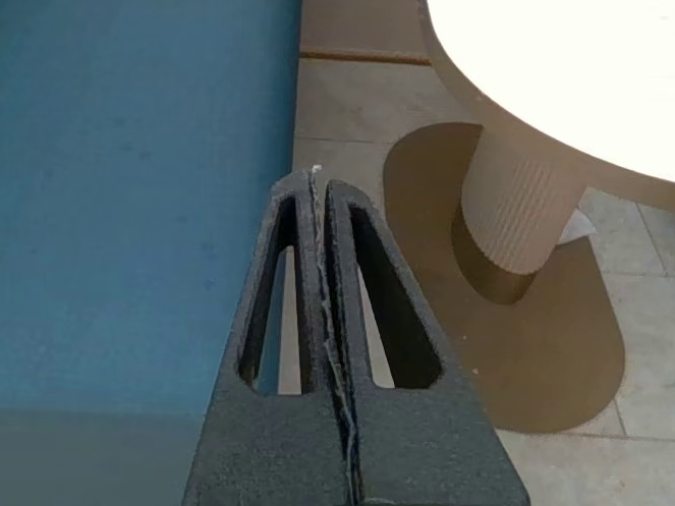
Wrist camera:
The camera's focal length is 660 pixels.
Query: I want to know how far the spot at (x=533, y=86) is from the camera.
Result: It's roughly 15.9 inches from the lens.
Query: For my depth test, please say which of the spot at (x=359, y=81) and the spot at (x=518, y=387) is the farther object.
Result: The spot at (x=359, y=81) is farther.
Query: Of the two, the spot at (x=442, y=209) and the spot at (x=567, y=0), which one is farther back?
Result: The spot at (x=442, y=209) lies farther out.
Query: Depth estimate for the spot at (x=125, y=376), please.
Result: I'd estimate 22.3 inches.
Query: What depth does the camera see the spot at (x=75, y=282) at?
Result: 24.5 inches, roughly.
Query: how far between the spot at (x=518, y=387) and the spot at (x=442, y=209)
Result: roughly 16.4 inches
Query: Distance from the spot at (x=533, y=86) to the spot at (x=125, y=376)?
Result: It's about 15.6 inches.
